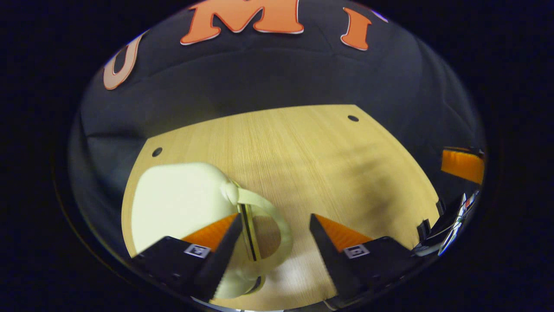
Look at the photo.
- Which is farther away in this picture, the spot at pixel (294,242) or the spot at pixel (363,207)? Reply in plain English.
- Of the spot at pixel (294,242) and the spot at pixel (363,207), the one sitting further away is the spot at pixel (363,207).
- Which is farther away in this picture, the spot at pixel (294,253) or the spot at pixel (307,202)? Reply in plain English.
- Of the spot at pixel (294,253) and the spot at pixel (307,202), the one sitting further away is the spot at pixel (307,202).
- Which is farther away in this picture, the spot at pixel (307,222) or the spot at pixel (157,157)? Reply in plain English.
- Of the spot at pixel (307,222) and the spot at pixel (157,157), the one sitting further away is the spot at pixel (157,157).
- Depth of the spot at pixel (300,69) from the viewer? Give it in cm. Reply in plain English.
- Judging by eye, the spot at pixel (300,69) is 39.1cm from the camera.
